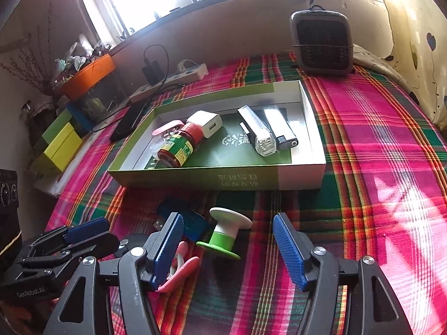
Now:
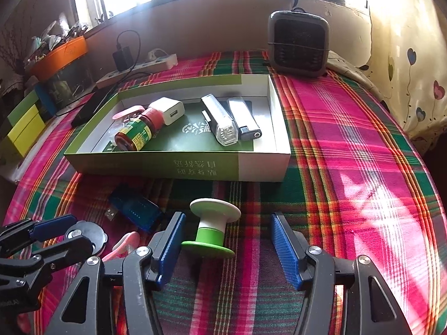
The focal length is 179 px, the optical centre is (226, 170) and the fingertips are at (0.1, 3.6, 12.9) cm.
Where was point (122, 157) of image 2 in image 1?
[167, 173]
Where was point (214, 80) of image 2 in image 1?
[248, 90]
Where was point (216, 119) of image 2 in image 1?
[254, 131]
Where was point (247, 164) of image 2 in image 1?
[286, 174]
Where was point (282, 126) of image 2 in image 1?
[316, 132]
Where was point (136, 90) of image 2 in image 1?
[172, 105]
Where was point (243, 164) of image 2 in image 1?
[282, 174]
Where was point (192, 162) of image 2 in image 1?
[235, 176]
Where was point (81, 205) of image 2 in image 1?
[128, 217]
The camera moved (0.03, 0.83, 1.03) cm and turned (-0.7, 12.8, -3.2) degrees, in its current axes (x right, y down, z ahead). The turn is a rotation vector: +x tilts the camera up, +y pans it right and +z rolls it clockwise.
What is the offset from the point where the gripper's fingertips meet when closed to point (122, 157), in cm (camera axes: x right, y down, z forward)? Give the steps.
Same point in image 1: (167, 173)
Lens distortion: too large to triangulate
Estimated depth ≈ 13.6 cm
Right of the camera ≈ -9.0 cm
Down from the camera ≈ -1.1 cm
From the fingertips = (right, down, depth) − fingertips = (-9.0, -1.1, 13.6) − (0.1, 3.6, 12.9) = (-9.1, -4.7, 0.7) cm
Between the fingers? no
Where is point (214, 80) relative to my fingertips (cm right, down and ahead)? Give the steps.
Same point in image 1: (248, 90)
Lens distortion: small
Corrected for the turn = (248, 90) rotated by (0.7, -12.8, 3.2) degrees = (212, 88)
Parallax in y = 88 − 80 = 8 px, too small to triangulate
Estimated depth ≈ 21.9 cm
Right of the camera ≈ -1.6 cm
Down from the camera ≈ -12.1 cm
From the fingertips = (right, down, depth) − fingertips = (-1.6, -12.1, 21.9) − (0.1, 3.6, 12.9) = (-1.7, -15.7, 9.0) cm
Between the fingers? no
